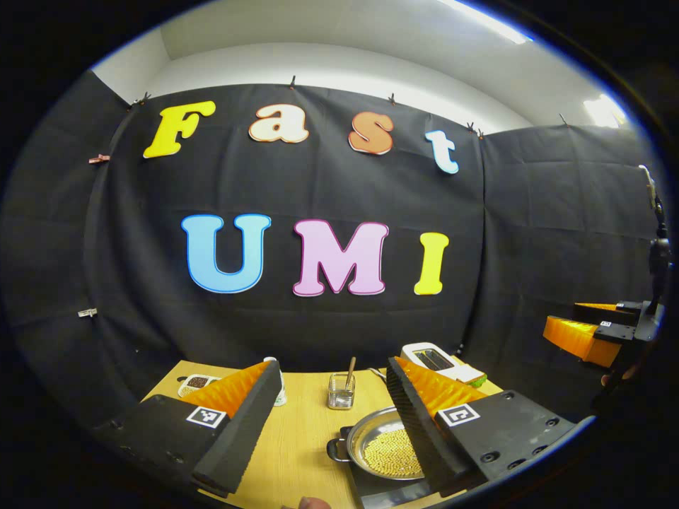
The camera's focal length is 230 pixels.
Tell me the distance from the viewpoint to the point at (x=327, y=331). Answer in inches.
The point at (x=327, y=331) sits about 31.7 inches away.
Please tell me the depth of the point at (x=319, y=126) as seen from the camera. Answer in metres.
0.752 metres or so.
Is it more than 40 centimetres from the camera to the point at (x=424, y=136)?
Yep
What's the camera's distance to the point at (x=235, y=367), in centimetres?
71.5 centimetres.
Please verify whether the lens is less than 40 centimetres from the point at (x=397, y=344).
Nope
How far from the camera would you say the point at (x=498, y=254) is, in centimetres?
Approximately 90.9 centimetres.
